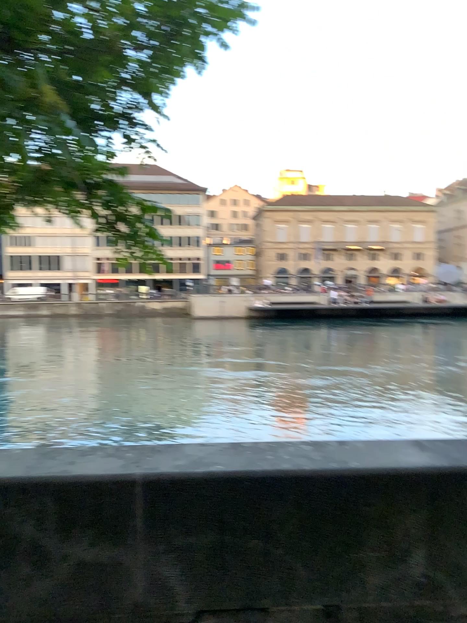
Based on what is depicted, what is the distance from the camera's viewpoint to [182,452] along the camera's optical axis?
2338 millimetres

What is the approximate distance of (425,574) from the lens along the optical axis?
2275 mm

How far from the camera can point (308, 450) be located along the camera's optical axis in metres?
2.33

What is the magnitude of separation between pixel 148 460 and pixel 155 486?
0.48 feet

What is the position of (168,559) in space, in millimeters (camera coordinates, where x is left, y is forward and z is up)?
(278, 2211, -1096)

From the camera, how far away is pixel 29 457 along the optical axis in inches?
90.1

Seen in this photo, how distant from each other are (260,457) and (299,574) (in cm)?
52

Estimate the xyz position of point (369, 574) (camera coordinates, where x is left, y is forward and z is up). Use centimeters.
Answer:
(-60, 226, -118)

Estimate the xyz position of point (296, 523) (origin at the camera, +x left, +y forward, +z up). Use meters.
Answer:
(-0.28, 2.23, -0.95)

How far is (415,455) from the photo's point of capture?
7.47 feet

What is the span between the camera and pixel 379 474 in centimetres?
226

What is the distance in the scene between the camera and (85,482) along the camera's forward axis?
2184mm

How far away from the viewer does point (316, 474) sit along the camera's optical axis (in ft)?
7.36

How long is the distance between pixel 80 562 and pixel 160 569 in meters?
0.34

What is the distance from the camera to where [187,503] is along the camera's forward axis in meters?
2.21
